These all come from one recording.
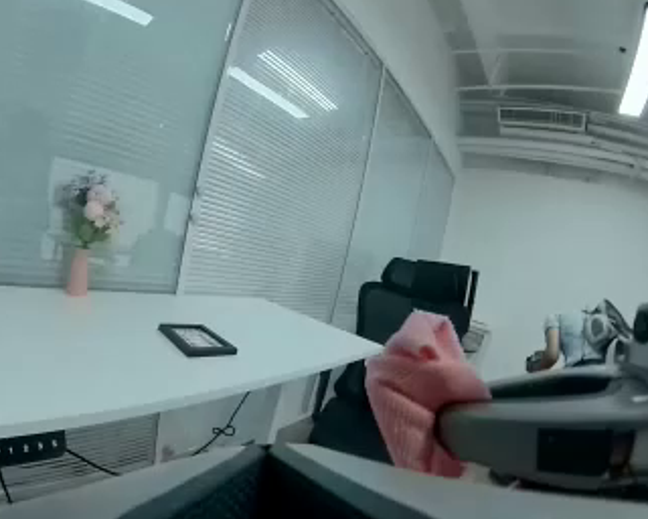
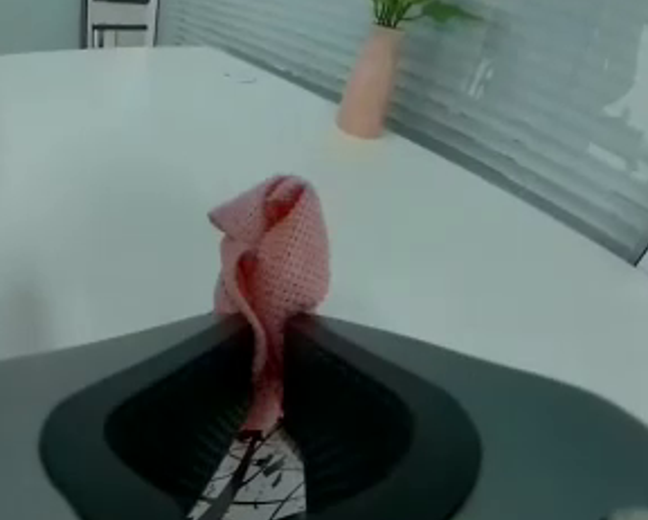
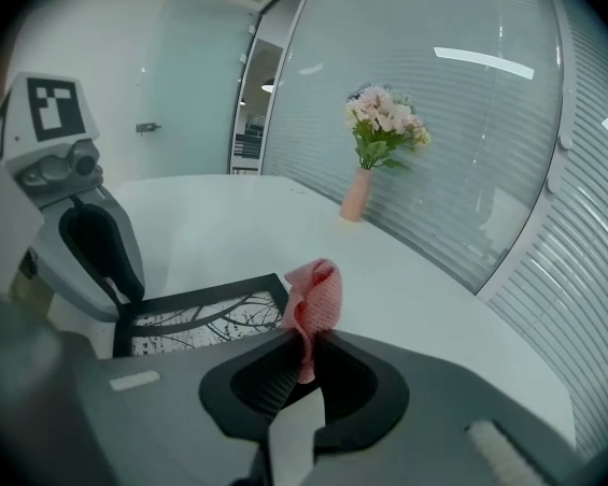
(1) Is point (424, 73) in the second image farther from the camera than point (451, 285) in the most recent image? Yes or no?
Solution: Yes
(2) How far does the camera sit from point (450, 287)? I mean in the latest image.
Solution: 23.9 centimetres
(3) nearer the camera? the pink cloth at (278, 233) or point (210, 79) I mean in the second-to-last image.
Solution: The pink cloth at (278, 233)
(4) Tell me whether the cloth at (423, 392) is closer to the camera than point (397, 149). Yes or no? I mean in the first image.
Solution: Yes
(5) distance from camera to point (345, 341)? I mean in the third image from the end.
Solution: 94.4 centimetres
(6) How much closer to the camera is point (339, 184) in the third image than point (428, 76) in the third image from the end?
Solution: 204.6 centimetres
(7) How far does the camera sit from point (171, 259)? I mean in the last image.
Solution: 16.7 centimetres
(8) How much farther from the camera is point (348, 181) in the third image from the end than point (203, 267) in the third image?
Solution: 156.7 centimetres
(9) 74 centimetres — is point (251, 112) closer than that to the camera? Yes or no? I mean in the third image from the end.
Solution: No
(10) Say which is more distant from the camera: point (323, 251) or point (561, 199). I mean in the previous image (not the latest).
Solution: Point (561, 199)
